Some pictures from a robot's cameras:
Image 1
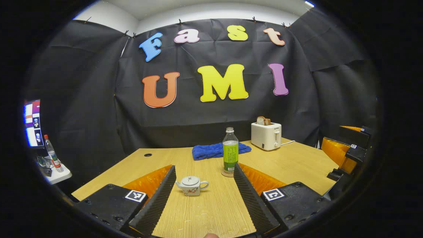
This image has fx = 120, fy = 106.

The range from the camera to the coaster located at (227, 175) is 409 mm.
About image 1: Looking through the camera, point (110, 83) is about 659 mm away.
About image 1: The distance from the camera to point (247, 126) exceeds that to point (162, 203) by 730 mm.
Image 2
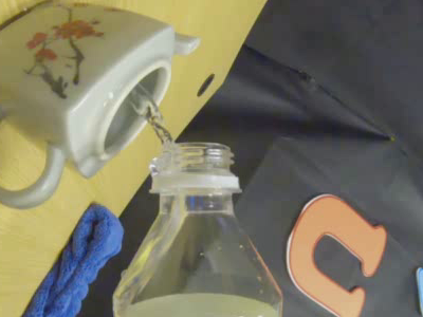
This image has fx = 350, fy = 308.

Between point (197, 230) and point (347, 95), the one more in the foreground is point (197, 230).
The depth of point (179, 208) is 116 mm.
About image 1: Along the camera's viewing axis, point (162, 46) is 796 mm out.
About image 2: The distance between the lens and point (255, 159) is 859 mm.
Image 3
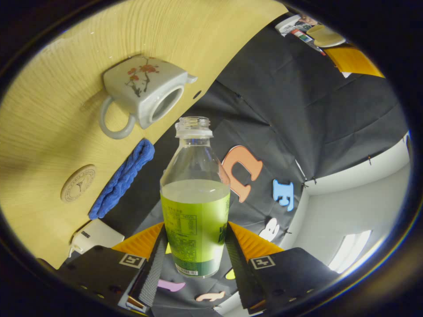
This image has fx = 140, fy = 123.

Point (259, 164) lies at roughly 1005 mm from the camera.
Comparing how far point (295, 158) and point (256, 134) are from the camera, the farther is point (295, 158).
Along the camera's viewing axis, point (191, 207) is 94 mm out.
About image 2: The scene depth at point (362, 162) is 1023 mm.
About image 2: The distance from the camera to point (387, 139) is 1127 mm.
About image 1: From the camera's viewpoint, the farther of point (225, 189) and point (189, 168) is point (189, 168).
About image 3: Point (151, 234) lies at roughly 99 mm from the camera.
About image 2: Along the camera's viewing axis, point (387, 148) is 1124 mm out.
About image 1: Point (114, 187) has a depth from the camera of 57 mm.
